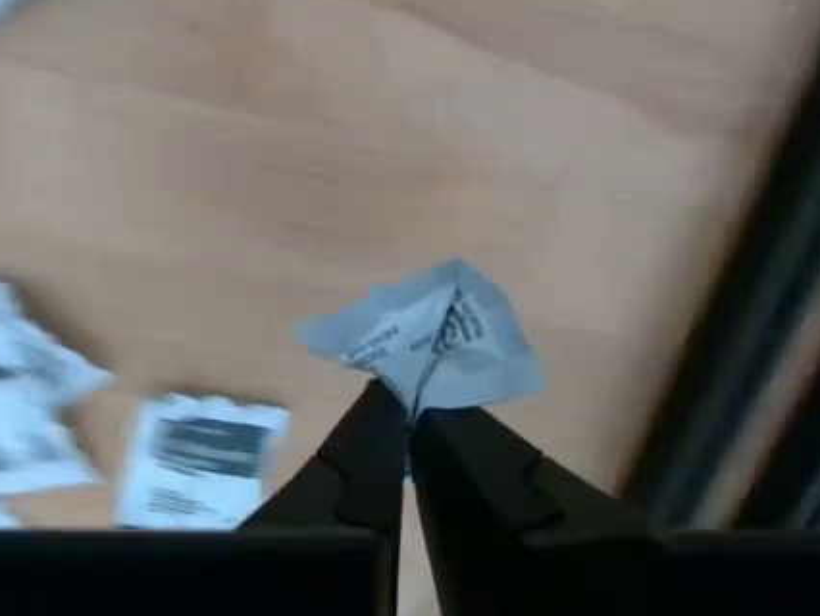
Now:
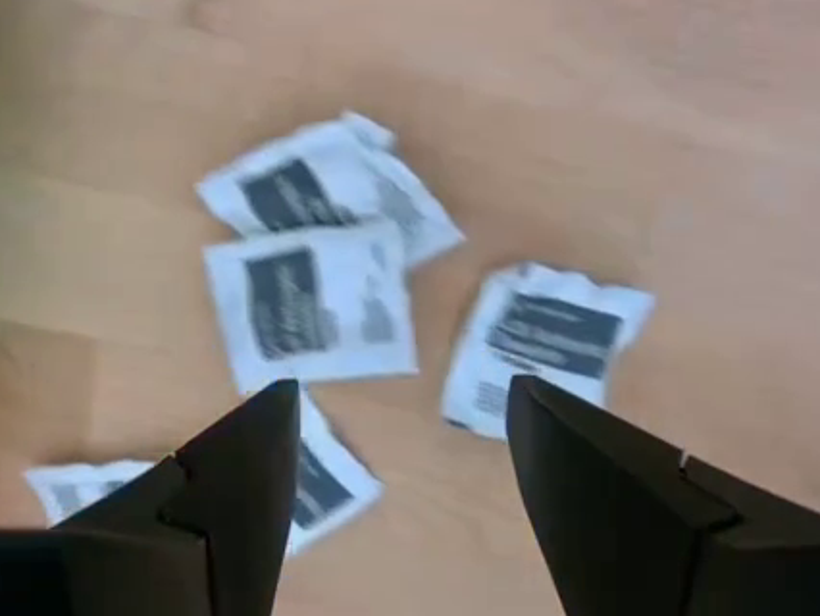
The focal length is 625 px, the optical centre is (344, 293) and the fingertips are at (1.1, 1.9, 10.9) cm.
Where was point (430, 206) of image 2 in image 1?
[67, 355]
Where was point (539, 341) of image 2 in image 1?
[195, 454]
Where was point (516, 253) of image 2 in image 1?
[162, 381]
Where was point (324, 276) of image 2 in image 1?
out of view
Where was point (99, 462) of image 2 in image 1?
out of view
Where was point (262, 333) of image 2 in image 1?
out of view
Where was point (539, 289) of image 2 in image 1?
[188, 413]
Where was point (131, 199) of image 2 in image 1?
out of view
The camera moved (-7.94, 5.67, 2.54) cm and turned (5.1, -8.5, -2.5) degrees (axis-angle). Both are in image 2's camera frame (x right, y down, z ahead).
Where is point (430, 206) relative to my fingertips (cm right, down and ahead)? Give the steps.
Match in image 1: (67, 355)
Lens distortion: small
Corrected for the turn = (67, 355) rotated by (-5.1, 8.5, 2.5) degrees = (166, 397)
Shift in x = 166 - 430 = -264 px
Pixels from centre = 166 - 344 = -178 px
Depth = (focal length * move right - pixels from centre * move ahead) / shift = (625 * (-7.94) - (-178) * 2.54) / (-264) = (-4962.5 - (-452.12)) / (-264) = -4510.38 / (-264) = 17.1 cm
Right of the camera = (x - centre x) * depth / focal length = (430 - 344) * 17.1 / 625 = 2.4 cm
Down from the camera = (y - centre y) * depth / focal length = (206 - 293) * 17.1 / 625 = -2.4 cm
From the fingertips = (right, down, depth) - fingertips = (2.4, -2.4, 17.1) - (1.1, 1.9, 10.9) = (1.3, -4.3, 6.2) cm
Between the fingers? no
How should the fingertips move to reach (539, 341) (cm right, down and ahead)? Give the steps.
Match in image 1: (195, 454)
Lens distortion: small
Corrected for the turn = (195, 454) rotated by (-5.1, 8.5, 2.5) degrees = (280, 505)
Shift in x = 280 - 539 = -259 px
Pixels from centre = 280 - 344 = -64 px
Depth = (focal length * move right - pixels from centre * move ahead) / shift = (625 * (-7.94) - (-64) * 2.54) / (-259) = (-4962.5 - (-162.56)) / (-259) = -4799.94 / (-259) = 18.5 cm
Right of the camera = (x - centre x) * depth / focal length = (539 - 344) * 18.5 / 625 = 5.8 cm
Down from the camera = (y - centre y) * depth / focal length = (341 - 293) * 18.5 / 625 = 1.4 cm
From the fingertips = (right, down, depth) - fingertips = (5.8, 1.4, 18.5) - (1.1, 1.9, 10.9) = (4.7, -0.5, 7.6) cm
Between the fingers? no
